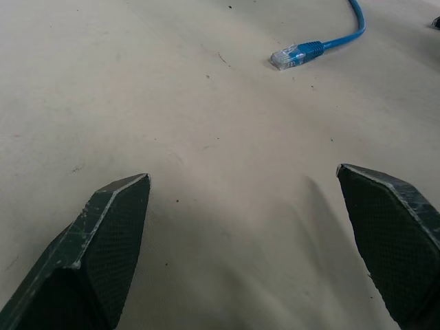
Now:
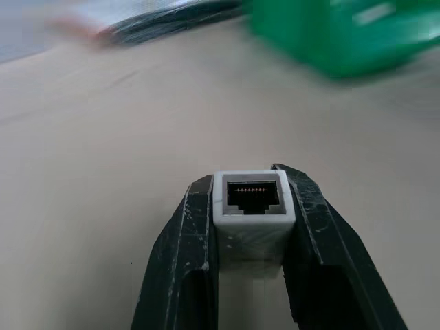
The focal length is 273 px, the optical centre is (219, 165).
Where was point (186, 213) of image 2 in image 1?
on the gripper
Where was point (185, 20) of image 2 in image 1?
out of view
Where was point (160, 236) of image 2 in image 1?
on the gripper
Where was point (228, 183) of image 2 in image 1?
moved
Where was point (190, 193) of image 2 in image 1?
on the gripper
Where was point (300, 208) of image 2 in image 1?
on the gripper
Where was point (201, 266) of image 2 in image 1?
on the gripper
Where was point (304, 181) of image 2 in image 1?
on the gripper
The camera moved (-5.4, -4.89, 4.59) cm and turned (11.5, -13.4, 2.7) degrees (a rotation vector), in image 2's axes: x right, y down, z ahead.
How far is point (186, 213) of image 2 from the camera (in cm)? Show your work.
Match in image 1: it moves with the camera, so can't triangulate
Depth by eye ≈ 6.9 cm
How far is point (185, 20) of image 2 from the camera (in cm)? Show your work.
Match in image 1: out of view, so can't triangulate
Depth by eye ≈ 25.5 cm
